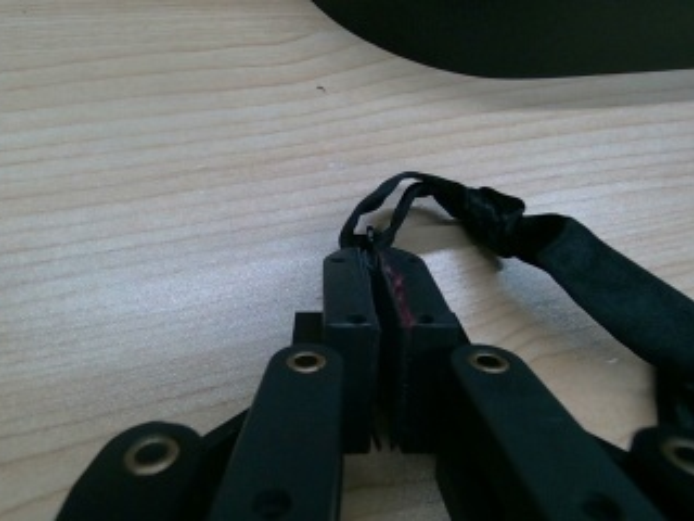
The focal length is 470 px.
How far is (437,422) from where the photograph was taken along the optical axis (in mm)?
80

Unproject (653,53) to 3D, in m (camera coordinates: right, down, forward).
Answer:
(0.102, -0.069, 0.162)

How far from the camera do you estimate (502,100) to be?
0.509 ft

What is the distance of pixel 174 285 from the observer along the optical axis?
0.367 feet

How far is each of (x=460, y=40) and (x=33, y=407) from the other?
0.496 feet

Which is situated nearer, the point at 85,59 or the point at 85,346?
the point at 85,346

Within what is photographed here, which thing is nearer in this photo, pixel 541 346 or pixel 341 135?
pixel 541 346

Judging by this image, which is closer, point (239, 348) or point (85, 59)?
point (239, 348)

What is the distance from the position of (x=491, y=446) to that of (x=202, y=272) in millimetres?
80

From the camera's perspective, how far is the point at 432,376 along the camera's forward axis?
0.078 metres

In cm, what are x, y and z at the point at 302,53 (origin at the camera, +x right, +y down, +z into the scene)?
(-1.5, -6.8, 15.4)

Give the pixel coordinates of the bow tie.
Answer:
(625, 294)

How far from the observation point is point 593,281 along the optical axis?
0.315 ft

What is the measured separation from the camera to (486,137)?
14.7 centimetres

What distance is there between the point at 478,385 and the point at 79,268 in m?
0.095

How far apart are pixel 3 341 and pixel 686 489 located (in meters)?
0.123

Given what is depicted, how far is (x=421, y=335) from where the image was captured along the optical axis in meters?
0.076

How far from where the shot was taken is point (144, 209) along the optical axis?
12.0cm
